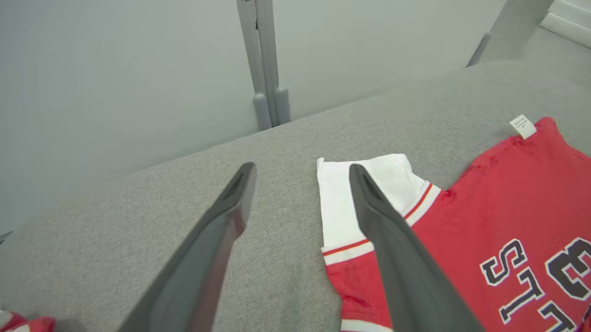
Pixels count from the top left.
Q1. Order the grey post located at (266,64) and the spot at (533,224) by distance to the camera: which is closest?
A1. The spot at (533,224) is closer.

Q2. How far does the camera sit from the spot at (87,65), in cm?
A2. About 41.9 cm.

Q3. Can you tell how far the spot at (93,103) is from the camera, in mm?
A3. Maybe 469 mm.

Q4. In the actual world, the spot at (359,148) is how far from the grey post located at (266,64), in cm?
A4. It comes to 38.7 cm.

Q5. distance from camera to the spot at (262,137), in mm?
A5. Roughly 368 mm.

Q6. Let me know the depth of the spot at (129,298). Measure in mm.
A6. About 216 mm.

